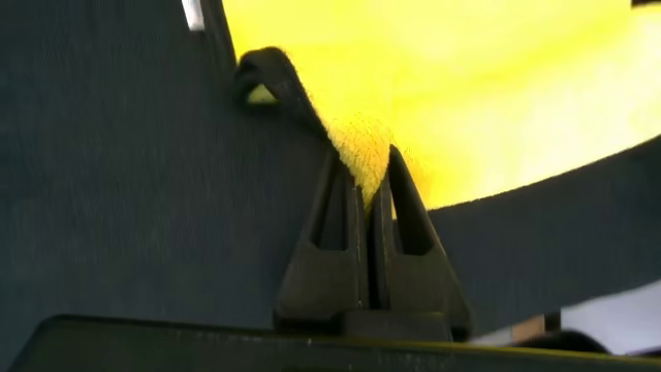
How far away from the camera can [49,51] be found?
169 millimetres

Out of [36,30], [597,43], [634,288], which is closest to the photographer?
[36,30]

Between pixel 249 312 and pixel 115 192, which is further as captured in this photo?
pixel 249 312

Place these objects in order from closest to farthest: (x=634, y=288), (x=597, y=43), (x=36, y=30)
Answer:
1. (x=36, y=30)
2. (x=597, y=43)
3. (x=634, y=288)

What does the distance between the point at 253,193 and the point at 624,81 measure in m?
0.233

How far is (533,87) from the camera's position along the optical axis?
0.642ft

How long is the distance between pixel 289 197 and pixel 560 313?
0.249 meters

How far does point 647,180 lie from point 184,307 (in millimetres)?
377

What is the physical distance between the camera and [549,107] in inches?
7.64

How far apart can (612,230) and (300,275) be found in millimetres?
320

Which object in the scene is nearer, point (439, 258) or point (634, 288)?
point (439, 258)

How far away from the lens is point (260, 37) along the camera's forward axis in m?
0.183

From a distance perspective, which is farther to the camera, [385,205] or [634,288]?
[634,288]

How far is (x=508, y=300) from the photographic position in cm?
26.1

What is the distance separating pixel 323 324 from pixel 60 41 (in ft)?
0.645

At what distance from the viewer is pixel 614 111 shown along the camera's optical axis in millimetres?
197

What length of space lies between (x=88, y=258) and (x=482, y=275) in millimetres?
263

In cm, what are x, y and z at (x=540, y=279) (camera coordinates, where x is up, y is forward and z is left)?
(-7.7, 26.7, -17.5)

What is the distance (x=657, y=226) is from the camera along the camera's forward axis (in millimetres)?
288

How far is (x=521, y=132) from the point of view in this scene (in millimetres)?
189

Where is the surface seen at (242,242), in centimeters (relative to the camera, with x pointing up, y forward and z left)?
(-3.5, 20.5, 5.0)

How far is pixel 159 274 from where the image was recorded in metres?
0.194

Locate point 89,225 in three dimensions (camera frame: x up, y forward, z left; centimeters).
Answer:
(-2.3, 18.2, 12.9)
